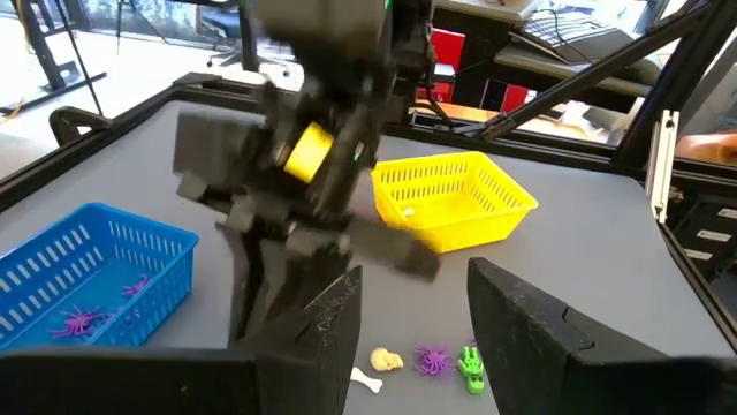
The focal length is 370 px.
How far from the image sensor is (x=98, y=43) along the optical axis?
303.0 cm

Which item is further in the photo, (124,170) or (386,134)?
(386,134)

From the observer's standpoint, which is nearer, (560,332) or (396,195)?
(560,332)

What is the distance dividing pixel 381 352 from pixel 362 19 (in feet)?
0.752

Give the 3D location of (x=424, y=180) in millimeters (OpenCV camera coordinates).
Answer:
(63, -36, 446)

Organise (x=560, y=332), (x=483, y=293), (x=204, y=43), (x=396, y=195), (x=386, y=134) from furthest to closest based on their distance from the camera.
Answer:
1. (x=204, y=43)
2. (x=386, y=134)
3. (x=396, y=195)
4. (x=483, y=293)
5. (x=560, y=332)

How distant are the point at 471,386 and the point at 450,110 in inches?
21.03

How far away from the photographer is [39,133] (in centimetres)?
202.3

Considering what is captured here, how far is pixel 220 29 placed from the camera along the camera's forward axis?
255.6cm

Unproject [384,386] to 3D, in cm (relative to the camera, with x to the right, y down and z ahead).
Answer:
(0.9, 13.0, 27.5)

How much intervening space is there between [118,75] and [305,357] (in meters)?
3.304

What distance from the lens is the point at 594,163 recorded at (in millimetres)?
558

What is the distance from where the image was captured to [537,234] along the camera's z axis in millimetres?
431

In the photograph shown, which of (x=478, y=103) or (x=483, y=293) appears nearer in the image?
(x=483, y=293)

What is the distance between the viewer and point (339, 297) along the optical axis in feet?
0.254

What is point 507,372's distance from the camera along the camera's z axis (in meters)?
0.079

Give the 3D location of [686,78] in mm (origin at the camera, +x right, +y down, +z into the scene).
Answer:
(402, -168, 471)

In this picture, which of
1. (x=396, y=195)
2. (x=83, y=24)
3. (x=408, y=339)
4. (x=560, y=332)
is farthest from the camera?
(x=83, y=24)

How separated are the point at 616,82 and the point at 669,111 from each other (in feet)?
0.971

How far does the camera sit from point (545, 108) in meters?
0.528

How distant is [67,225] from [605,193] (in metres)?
0.610

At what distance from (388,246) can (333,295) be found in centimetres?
9.0

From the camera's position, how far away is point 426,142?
1.912 ft
